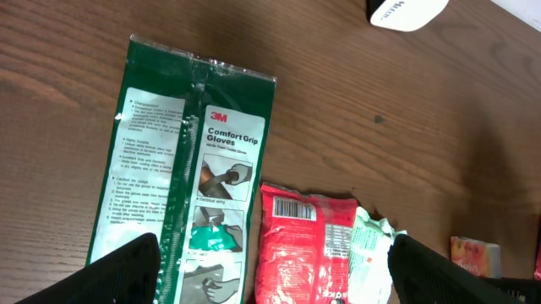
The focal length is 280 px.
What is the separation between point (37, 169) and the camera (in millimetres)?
217

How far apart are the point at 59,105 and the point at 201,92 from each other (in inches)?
4.59

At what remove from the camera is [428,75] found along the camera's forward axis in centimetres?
39.5

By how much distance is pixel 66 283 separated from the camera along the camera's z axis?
0.202ft

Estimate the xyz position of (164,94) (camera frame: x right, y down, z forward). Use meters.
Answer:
(-0.097, -0.053, 0.246)

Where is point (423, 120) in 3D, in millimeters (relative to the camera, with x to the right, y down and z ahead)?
(212, -46, 383)

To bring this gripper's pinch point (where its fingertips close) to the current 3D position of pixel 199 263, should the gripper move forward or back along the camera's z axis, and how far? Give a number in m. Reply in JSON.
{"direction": "forward", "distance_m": 0.147}

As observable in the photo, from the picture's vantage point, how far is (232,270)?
25.1 cm

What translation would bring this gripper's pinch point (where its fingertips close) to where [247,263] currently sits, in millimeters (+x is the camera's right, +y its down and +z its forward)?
(-24, 72, 168)

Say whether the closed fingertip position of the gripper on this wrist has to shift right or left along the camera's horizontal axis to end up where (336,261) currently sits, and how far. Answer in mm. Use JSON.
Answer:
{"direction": "right", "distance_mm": 64}

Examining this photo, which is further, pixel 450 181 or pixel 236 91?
pixel 450 181

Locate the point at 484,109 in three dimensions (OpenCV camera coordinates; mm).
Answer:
(341, -70, 436)

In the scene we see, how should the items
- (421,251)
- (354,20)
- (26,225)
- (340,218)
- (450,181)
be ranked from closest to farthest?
(421,251), (26,225), (340,218), (354,20), (450,181)

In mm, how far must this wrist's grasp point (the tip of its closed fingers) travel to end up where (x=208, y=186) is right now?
165

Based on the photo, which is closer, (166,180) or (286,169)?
(166,180)

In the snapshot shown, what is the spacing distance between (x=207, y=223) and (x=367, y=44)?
0.296 m

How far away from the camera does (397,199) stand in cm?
35.2

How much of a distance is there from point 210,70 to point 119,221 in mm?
156

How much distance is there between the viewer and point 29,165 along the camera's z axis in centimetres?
21.6

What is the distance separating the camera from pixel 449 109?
405 mm

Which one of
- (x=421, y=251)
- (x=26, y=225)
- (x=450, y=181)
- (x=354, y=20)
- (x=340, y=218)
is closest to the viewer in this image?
(x=421, y=251)

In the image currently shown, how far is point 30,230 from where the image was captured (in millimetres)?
212

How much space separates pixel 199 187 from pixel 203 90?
0.296 ft

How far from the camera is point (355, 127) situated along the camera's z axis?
338 millimetres

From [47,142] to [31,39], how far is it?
0.087 meters

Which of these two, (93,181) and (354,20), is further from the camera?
(354,20)

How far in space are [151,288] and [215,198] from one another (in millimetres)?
160
